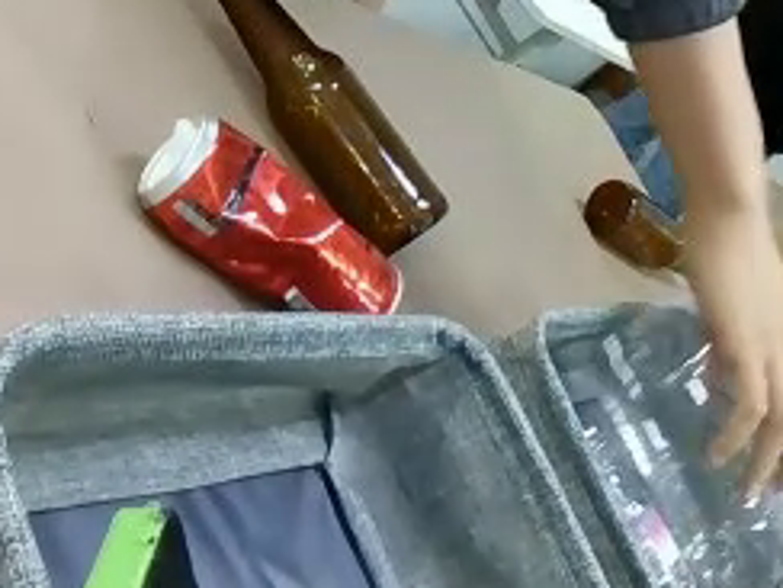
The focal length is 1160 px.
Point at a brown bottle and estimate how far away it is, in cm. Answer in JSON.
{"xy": [328, 117], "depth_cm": 62.7}
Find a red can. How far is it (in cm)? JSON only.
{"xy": [223, 194], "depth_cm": 49.9}
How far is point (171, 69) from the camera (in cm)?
59.6
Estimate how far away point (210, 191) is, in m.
0.50
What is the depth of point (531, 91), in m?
1.10
